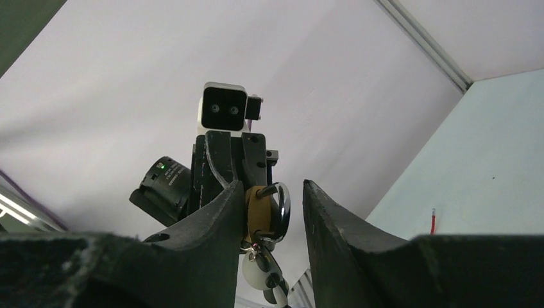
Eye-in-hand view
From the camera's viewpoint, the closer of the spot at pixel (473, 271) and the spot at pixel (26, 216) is the spot at pixel (473, 271).
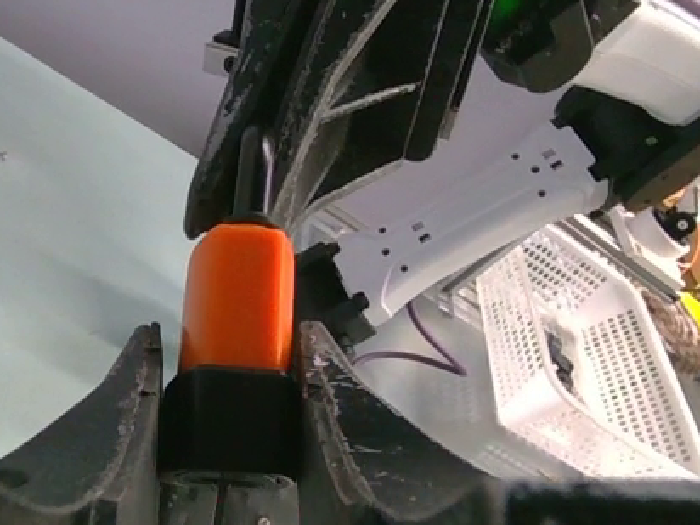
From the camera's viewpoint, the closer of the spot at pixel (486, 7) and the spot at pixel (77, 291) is the spot at pixel (486, 7).
